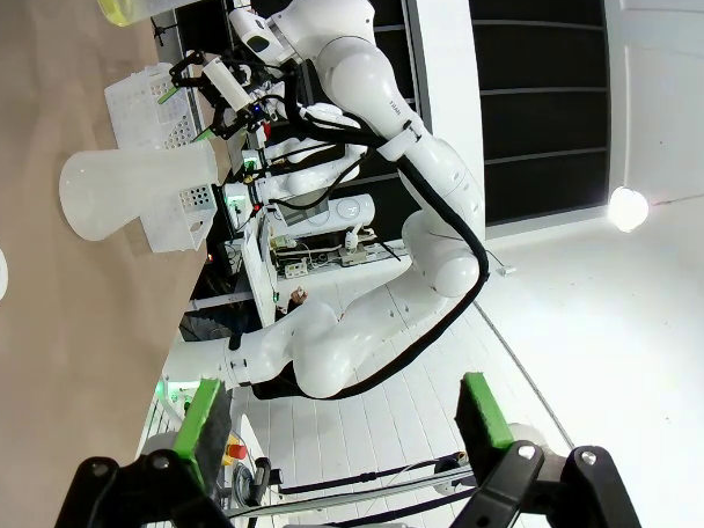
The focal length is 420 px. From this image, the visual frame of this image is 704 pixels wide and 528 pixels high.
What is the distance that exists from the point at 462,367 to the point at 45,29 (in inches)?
139.00

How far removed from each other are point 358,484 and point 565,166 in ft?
15.408

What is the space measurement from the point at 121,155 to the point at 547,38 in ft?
17.242

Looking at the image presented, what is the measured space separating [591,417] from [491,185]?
10.581 ft

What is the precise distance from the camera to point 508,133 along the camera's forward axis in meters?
4.721

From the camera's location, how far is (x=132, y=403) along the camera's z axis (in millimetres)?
433

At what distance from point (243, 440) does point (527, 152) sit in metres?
4.952

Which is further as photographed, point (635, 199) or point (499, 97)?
point (499, 97)

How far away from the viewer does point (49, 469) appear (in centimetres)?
24.9

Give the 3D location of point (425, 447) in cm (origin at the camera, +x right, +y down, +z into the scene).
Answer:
(53.1, 131.0, 277.5)

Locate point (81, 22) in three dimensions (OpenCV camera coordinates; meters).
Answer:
(-0.359, -0.326, 0.410)

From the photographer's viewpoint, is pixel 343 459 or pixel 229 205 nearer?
pixel 229 205

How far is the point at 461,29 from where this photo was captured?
3936mm

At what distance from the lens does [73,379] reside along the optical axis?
1.075ft

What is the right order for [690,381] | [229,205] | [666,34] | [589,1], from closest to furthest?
1. [229,205]
2. [690,381]
3. [666,34]
4. [589,1]

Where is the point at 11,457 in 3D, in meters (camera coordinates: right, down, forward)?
(-0.251, 0.143, 0.209)

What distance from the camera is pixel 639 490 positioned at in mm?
1971

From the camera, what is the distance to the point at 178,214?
1.879 ft

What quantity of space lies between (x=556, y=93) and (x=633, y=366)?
3.388 m

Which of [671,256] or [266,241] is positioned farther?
[671,256]

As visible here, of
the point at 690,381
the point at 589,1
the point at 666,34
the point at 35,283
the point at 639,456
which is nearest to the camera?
the point at 35,283

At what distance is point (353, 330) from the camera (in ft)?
2.599

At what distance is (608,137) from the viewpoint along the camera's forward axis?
4.875 meters
